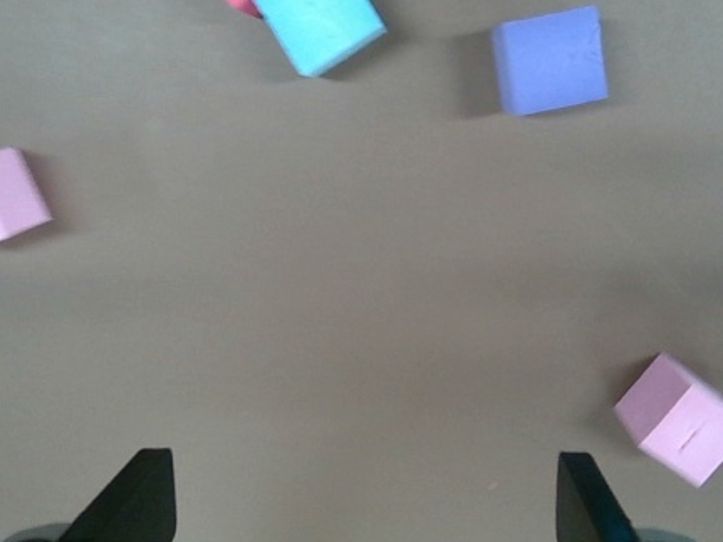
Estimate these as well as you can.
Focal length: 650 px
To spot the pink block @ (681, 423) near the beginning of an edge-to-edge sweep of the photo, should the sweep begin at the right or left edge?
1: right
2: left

1

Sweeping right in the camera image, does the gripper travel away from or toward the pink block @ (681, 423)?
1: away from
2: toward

2

